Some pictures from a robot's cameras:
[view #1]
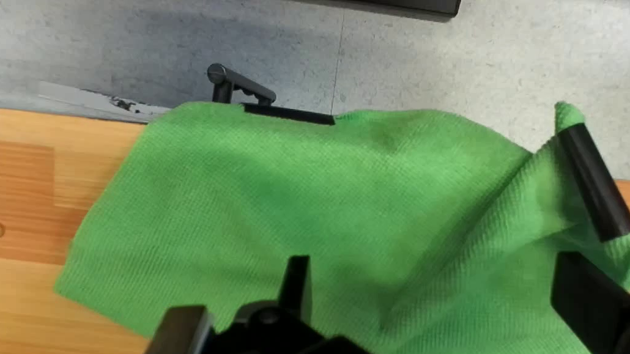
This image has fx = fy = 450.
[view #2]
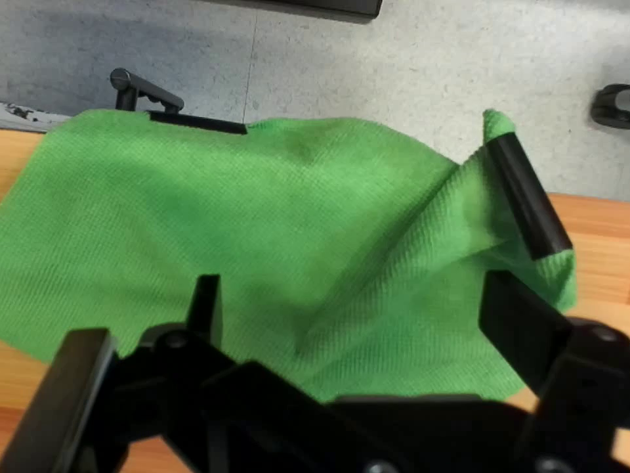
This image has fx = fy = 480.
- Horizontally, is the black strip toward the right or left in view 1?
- right
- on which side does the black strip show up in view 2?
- right
